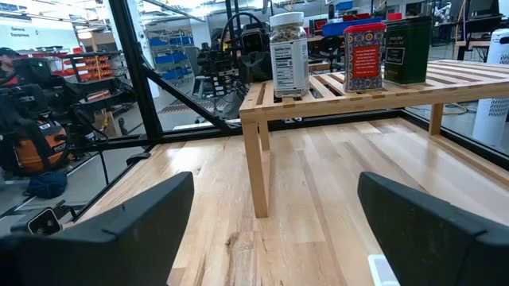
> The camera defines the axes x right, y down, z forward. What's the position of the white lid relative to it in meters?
(0.051, -0.159, 0.327)
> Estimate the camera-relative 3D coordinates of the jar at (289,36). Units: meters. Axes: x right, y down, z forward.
(0.045, -0.138, 0.337)
